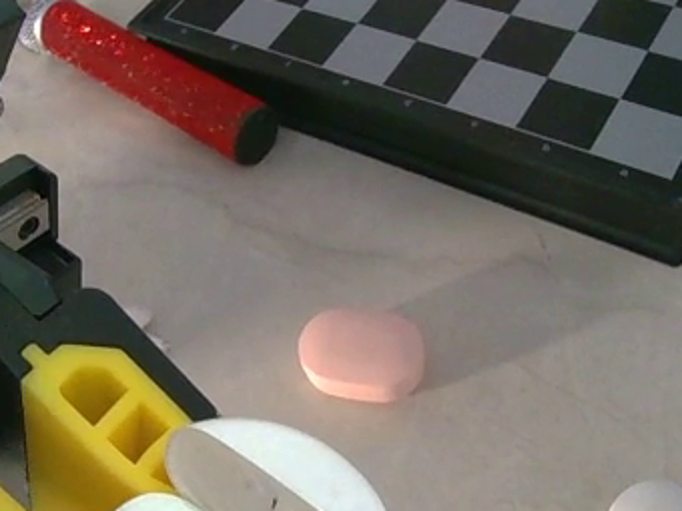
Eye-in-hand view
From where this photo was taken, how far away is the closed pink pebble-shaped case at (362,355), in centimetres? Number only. 36.5
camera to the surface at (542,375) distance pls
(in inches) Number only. 14.8
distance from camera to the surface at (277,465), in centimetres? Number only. 12.7
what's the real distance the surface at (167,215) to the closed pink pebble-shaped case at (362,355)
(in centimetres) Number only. 16.5
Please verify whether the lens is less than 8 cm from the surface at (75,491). no
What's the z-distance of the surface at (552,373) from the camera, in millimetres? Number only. 375
